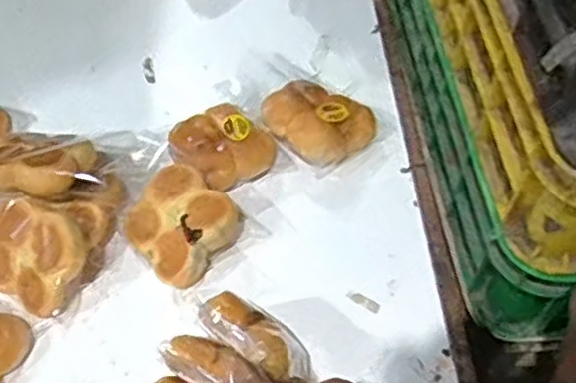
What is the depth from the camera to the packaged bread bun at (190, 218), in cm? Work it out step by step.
Opposite edges: (228, 195), (154, 273)
Actual size across the line of sight ≈ 11.9 cm
Size in pixels = √((228 − 154)² + (273 − 195)²) = 108 px
Focal length ≈ 690 px
Distance from the camera = focal length × actual size ÷ size in pixels = 690 × 11.9 ÷ 108 = 76.0 cm
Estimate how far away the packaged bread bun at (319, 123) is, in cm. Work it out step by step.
Opposite edges: (263, 100), (368, 146)
Actual size across the line of sight ≈ 13.7 cm
Size in pixels = √((368 − 263)² + (146 − 100)²) = 115 px
Distance from the camera = focal length × actual size ÷ size in pixels = 690 × 13.7 ÷ 115 = 82.2 cm
